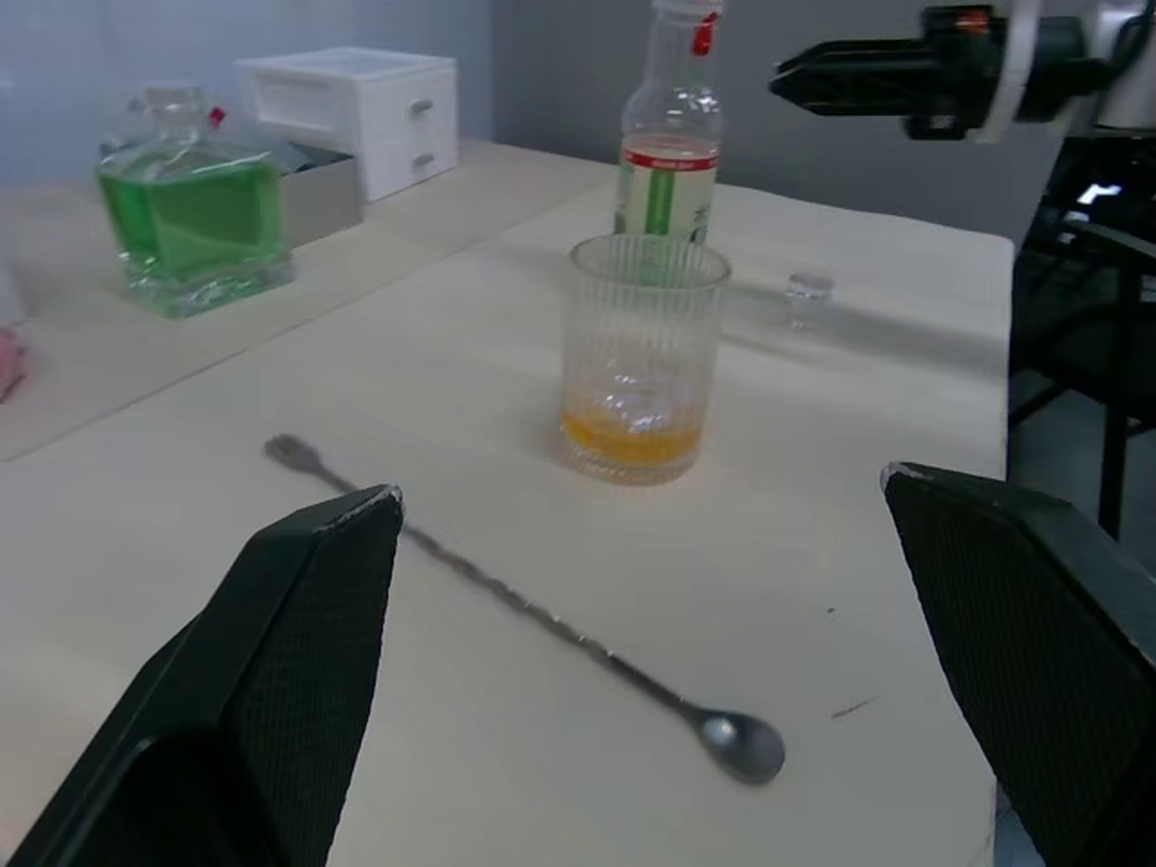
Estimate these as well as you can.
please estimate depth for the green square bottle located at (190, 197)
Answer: 16 inches.
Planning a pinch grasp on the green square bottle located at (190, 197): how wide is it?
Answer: 4 inches.
